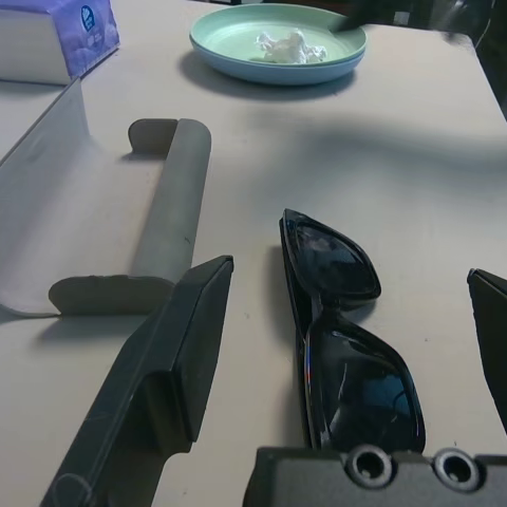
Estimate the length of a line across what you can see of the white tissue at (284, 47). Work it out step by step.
Actual span ≈ 7.8 cm
Endpoints: (259, 47), (323, 47)
Apparent span = 323 - 259 = 64 px
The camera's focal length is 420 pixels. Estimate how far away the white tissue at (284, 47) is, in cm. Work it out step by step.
Distance = focal length · actual span / apparent span = 420 · 7.8 / 64 = 51.2 cm
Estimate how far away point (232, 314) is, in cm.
23.1
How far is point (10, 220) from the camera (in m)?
0.23
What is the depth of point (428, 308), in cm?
24.5
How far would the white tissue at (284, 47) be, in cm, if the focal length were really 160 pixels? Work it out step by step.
Distance = focal length · actual span / apparent span = 160 · 7.8 / 64 = 19.5 cm
